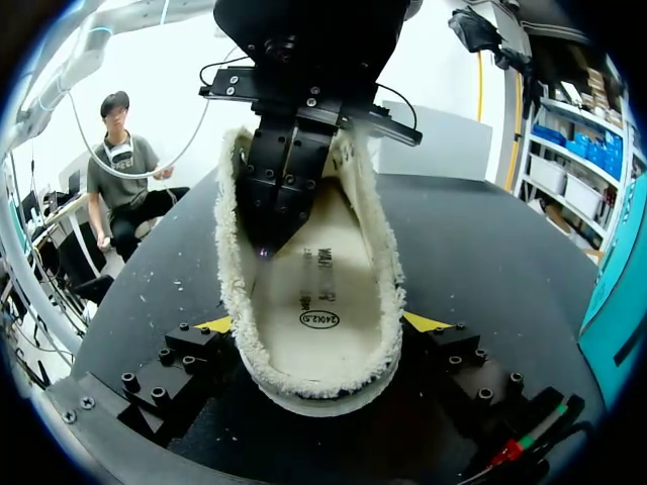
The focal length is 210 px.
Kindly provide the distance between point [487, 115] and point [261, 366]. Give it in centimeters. roughly 193.3cm
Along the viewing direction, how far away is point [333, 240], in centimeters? roughly 14.0cm
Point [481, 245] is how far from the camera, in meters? roughly 0.184m
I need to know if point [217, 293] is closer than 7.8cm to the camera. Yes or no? no
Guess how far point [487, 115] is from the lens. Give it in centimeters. roughly 108.3cm
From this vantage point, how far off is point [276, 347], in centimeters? roughly 7.5cm
